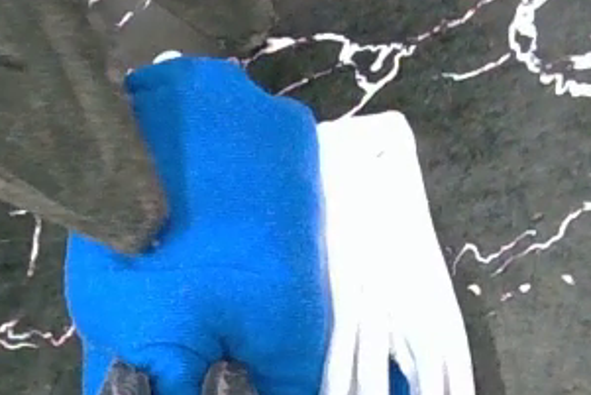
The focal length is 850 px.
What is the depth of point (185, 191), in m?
0.141
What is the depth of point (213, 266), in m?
0.138
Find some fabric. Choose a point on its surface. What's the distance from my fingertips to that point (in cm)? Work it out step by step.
Where the fingertips would meet: pixel (186, 379), depth ≈ 14.9 cm
Fabric: pixel (209, 299), depth ≈ 13.7 cm
Ahead = object depth - fingertip depth = 13.7 - 14.9 = -1.2 cm
Right of the fingertips ≈ 0.4 cm
Down from the fingertips ≈ -1.4 cm
Distance = sqrt(ahead^2 + right^2 + down^2) = sqrt((-1.2)^2 + 0.4^2 + (-1.4)^2) = 1.9 cm
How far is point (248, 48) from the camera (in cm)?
20.6
